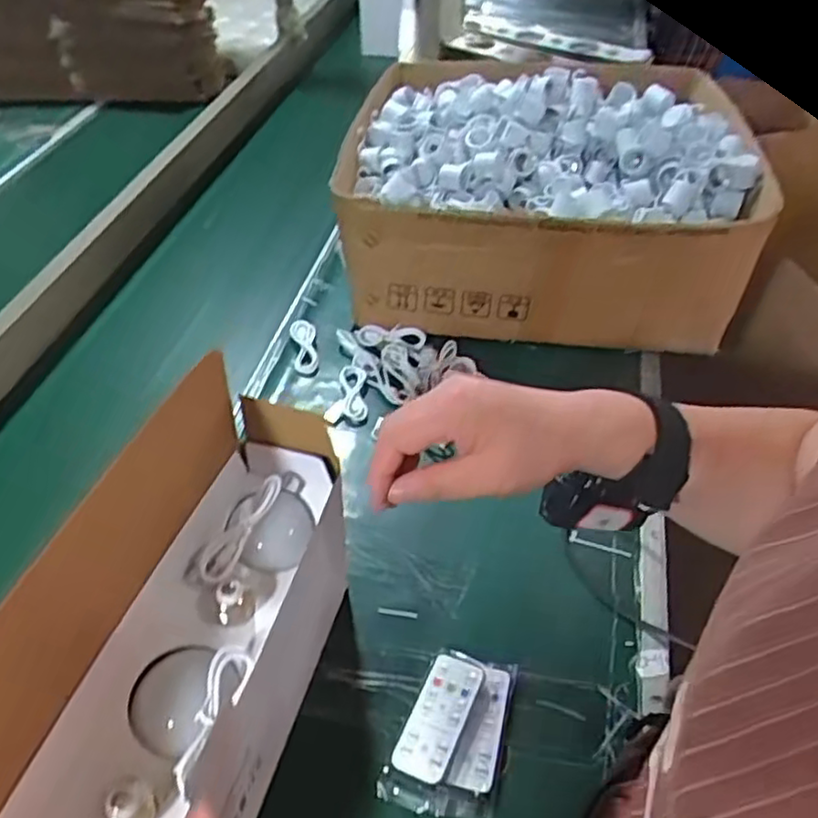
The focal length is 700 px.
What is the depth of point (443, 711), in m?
0.482
